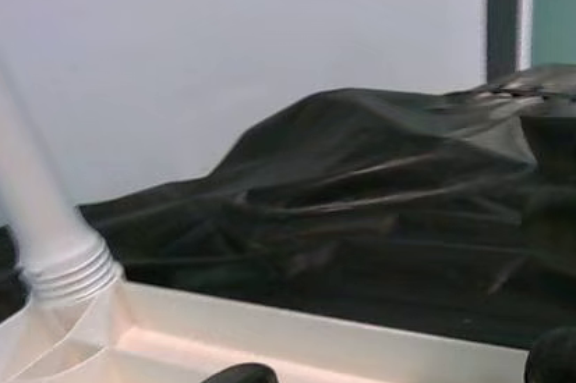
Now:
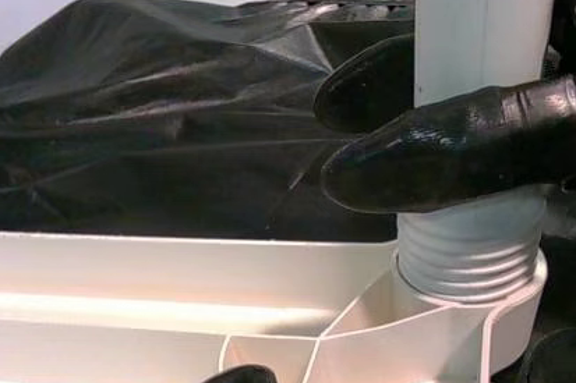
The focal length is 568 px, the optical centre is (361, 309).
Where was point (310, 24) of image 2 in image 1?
[515, 118]
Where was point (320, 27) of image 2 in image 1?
[525, 120]
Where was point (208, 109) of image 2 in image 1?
[418, 201]
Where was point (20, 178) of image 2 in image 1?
[261, 256]
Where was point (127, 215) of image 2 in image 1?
[348, 300]
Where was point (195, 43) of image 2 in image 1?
[409, 136]
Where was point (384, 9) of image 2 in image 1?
out of view
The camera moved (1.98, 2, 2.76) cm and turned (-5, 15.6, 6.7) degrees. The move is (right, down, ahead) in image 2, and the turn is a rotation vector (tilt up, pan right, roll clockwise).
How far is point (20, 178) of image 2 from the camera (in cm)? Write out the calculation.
Match in image 1: (261, 256)
Lens distortion: too large to triangulate
Estimated depth ≈ 30.1 cm
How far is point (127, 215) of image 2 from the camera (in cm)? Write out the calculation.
Match in image 1: (348, 300)
Lens distortion: small
With the camera's turn undone = (348, 300) rotated by (5, -15.6, -6.7) degrees = (184, 260)
Disparity in x = 184 − 127 = 57 px
Pixels from centre = 184 − 361 = -177 px
Depth = (focal length × move right − pixels from centre × move ahead) / disparity = (568 × 1.98 − (-177) × 2.76) / 57 = (1124.64 − (-488.52)) / 57 = 1613.16 / 57 = 28.3 cm
